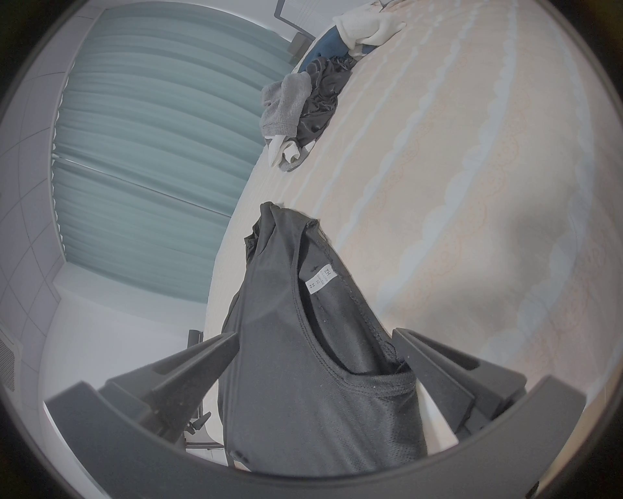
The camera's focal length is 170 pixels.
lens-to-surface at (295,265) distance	21.0 centimetres
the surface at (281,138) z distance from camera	28.8 centimetres
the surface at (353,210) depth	16.9 centimetres
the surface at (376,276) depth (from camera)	12.7 centimetres
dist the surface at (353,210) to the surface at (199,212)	185.6 centimetres
